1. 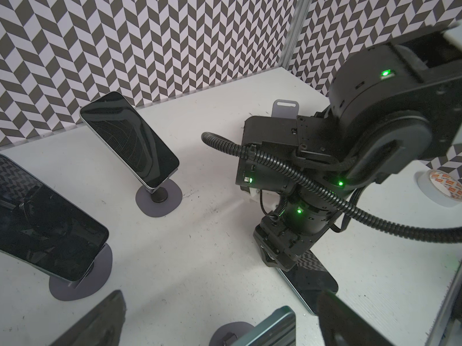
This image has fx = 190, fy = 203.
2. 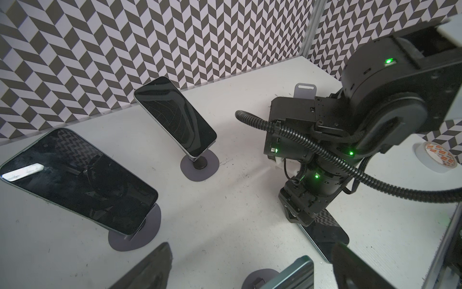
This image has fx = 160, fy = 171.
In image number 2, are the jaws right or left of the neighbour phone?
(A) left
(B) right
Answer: A
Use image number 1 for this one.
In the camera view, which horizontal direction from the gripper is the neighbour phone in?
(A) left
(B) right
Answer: B
